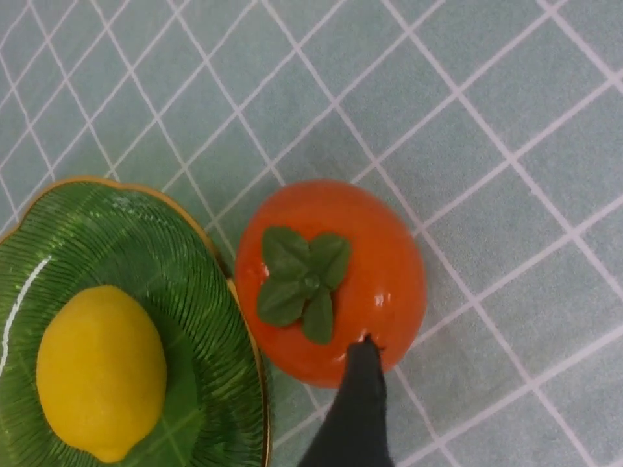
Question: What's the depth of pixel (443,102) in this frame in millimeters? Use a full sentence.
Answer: The distance from the camera to pixel (443,102) comes out to 268 millimeters.

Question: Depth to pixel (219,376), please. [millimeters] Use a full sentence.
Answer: Pixel (219,376) is at a depth of 322 millimeters.

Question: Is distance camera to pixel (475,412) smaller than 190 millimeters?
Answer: No

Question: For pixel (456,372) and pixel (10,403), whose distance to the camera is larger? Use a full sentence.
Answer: For pixel (456,372) versus pixel (10,403), the deeper object is pixel (10,403).

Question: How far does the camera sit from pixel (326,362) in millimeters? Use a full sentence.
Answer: The z-distance from the camera to pixel (326,362) is 233 millimeters.

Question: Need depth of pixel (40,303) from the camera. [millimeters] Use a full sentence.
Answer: As far as I can tell, pixel (40,303) is 386 millimeters from the camera.

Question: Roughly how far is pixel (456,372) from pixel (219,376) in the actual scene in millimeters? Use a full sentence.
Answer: From pixel (456,372) to pixel (219,376) it is 132 millimeters.

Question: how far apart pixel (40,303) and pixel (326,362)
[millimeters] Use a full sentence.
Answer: As the crow flies, pixel (40,303) to pixel (326,362) is 240 millimeters.

